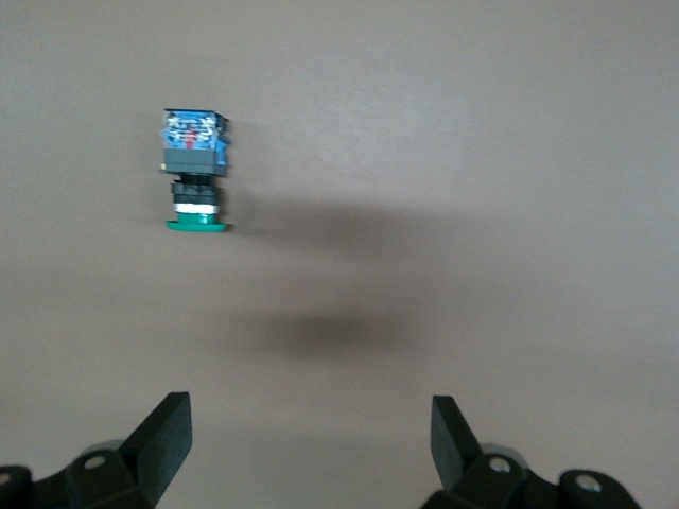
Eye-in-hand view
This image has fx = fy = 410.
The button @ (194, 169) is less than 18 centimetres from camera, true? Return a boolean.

false

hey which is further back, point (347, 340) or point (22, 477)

point (347, 340)

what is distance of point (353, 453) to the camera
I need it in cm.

33.1

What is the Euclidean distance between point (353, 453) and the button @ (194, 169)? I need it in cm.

24.9

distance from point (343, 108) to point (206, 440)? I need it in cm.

28.1

